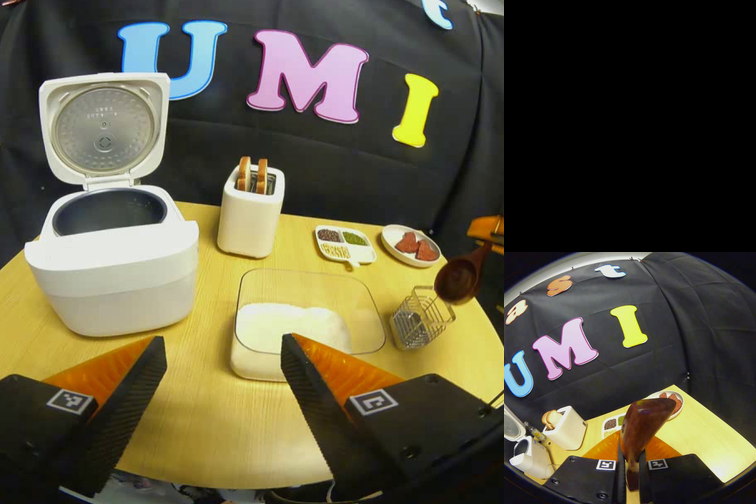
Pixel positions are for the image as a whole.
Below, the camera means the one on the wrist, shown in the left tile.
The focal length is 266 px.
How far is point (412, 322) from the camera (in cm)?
35.5
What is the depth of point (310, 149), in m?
0.748
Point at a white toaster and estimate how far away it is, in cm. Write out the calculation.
Position in the image: (252, 211)
Edge pixels: (221, 204), (278, 215)
Size in pixels = sqrt((278 - 221)**2 + (215 - 204)**2) = 58 px
Actual size ~ 11.8 cm
Depth = focal length * actual size / size in pixels = 266 * 11.8 / 58 = 54.1 cm
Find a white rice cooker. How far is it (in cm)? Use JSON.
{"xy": [111, 269], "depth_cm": 27.3}
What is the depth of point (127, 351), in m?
0.121
